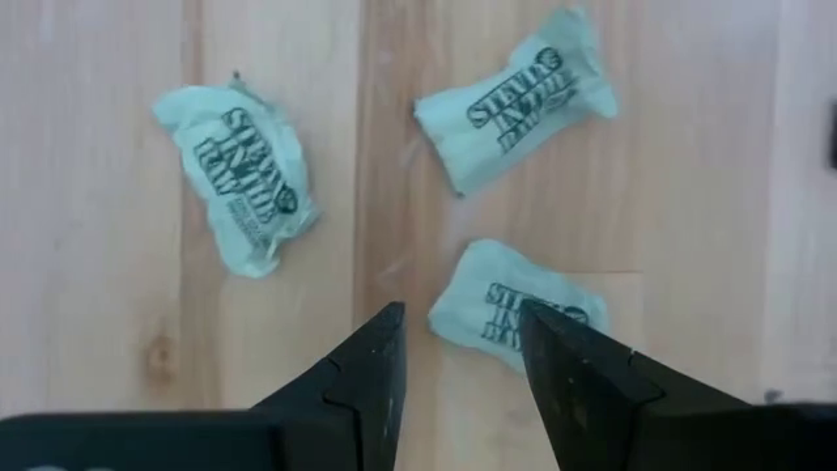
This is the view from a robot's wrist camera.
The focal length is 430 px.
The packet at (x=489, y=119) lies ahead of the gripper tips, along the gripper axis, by 27 millimetres.
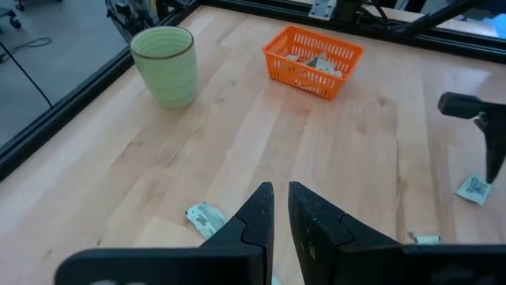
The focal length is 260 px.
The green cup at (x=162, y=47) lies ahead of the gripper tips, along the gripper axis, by 312 millimetres.
